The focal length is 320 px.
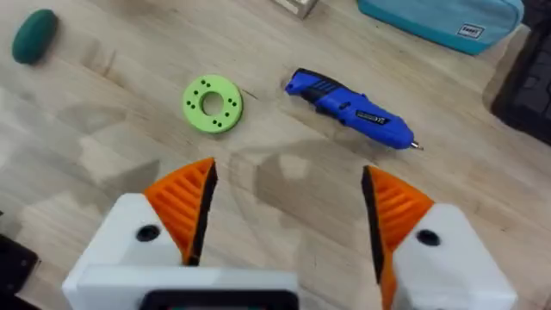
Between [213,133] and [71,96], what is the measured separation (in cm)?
22.9

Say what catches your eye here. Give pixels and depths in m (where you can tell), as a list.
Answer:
- dark green vegetable [35,36]: 0.465 m
- blue screwdriver [349,108]: 0.459 m
- green ring disc [212,102]

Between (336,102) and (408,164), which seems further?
(408,164)

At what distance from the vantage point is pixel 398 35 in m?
0.501

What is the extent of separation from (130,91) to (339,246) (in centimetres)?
41.1

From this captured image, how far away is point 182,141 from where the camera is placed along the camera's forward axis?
0.495m

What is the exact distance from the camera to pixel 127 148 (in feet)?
1.620

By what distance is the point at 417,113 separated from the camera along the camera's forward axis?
501 millimetres

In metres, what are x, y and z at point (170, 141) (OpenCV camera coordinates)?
(-0.172, -0.014, 0.495)

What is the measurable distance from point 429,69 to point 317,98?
19.4cm

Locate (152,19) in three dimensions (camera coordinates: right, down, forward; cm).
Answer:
(-19.9, -20.6, 49.4)

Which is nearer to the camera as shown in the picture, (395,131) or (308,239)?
(395,131)

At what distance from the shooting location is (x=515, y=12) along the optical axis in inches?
16.60

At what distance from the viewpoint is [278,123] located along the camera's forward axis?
0.498 m

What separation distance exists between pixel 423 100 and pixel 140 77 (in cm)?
44.7

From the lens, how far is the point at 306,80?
1.516 feet

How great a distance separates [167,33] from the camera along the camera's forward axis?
0.495m

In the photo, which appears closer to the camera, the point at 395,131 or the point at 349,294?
the point at 395,131
